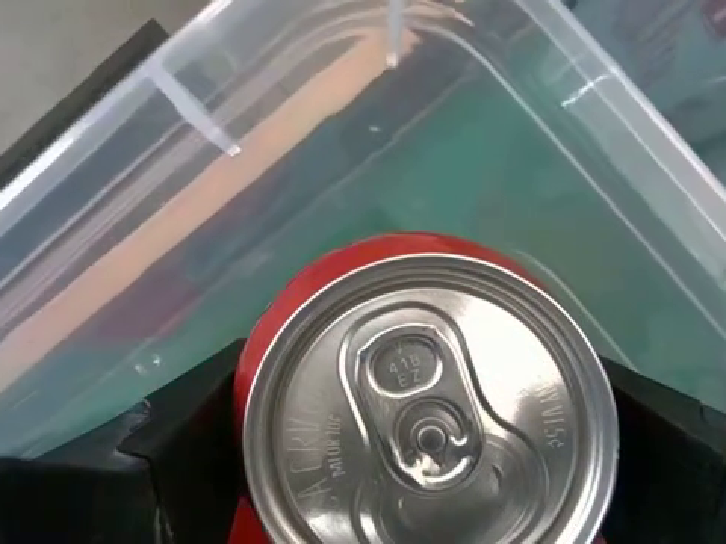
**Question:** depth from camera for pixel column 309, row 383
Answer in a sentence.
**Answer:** The camera sees pixel column 309, row 383 at a depth of 77 mm.

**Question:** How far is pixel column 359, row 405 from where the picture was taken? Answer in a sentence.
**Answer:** The image puts pixel column 359, row 405 at a depth of 77 mm.

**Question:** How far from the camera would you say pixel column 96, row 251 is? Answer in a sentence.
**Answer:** The distance from the camera to pixel column 96, row 251 is 210 mm.

